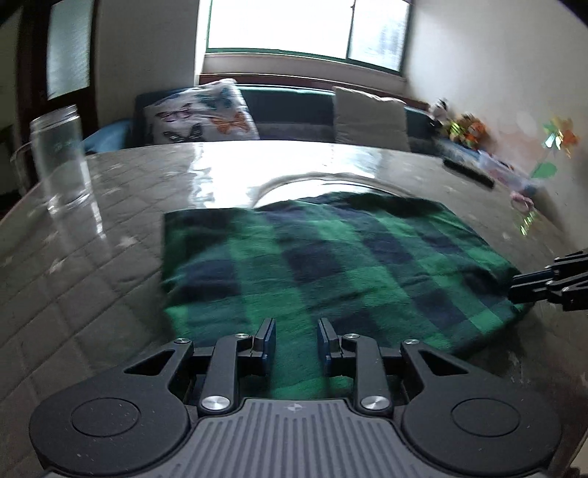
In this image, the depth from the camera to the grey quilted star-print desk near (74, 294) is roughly 18.2 centimeters.
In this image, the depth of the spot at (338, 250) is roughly 23.9 centimeters.
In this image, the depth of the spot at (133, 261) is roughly 22.6 centimeters.
